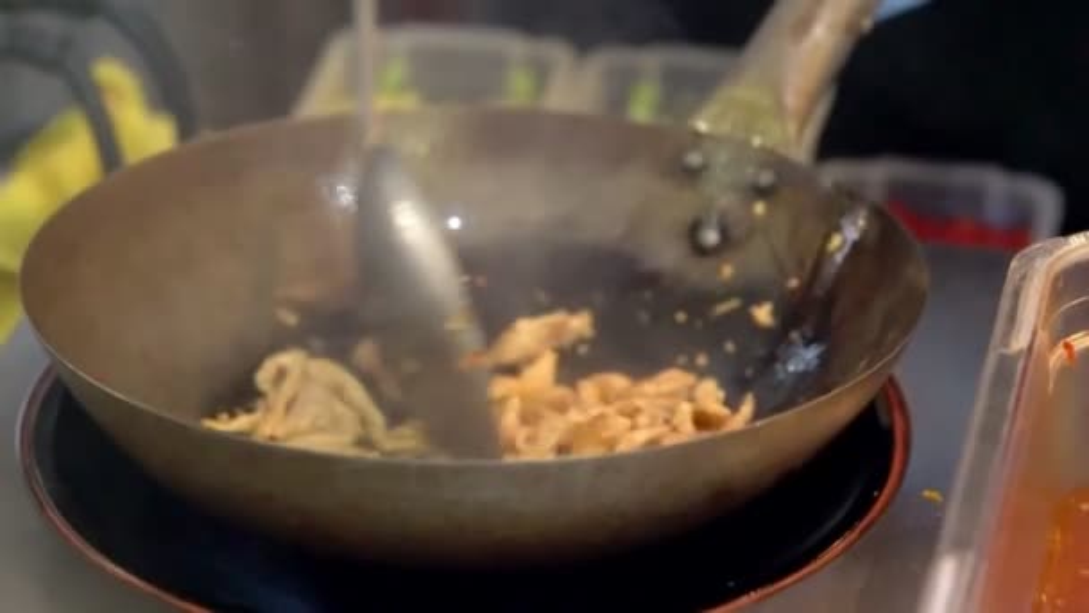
<question>what's the real distance the clear plastic container at pixel (445, 69) to the surface at (649, 76)
Report lengths in meters. No need to be exact. Digits only.</question>
<answer>0.11</answer>
<question>At what distance from the camera does the surface at (649, 76) appear? Report lengths in meters. No need to be exact. Digits only.</question>
<answer>0.94</answer>
<question>How far away from the viewer does the clear plastic container at pixel (445, 69) sit? Report lengths in meters. No need to be exact. Digits only.</question>
<answer>0.98</answer>
<question>depth check: the surface at (873, 77) vs the surface at (1002, 447), which is farther</question>
<answer>surface at (873, 77)</answer>
